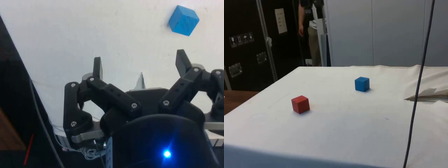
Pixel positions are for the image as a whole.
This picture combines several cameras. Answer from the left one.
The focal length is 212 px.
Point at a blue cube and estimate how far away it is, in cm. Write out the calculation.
Location: (183, 20)
Opposite edges: (177, 33), (189, 8)
Size in the image = √((189 − 177)² + (33 − 8)²) = 28 px
Physical size ≈ 6.9 cm
Depth = focal length × physical size ÷ size in the image = 212 × 6.9 ÷ 28 = 52.2 cm
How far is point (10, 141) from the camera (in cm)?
106.2
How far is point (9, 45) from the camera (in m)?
1.54
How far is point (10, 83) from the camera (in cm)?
144.7
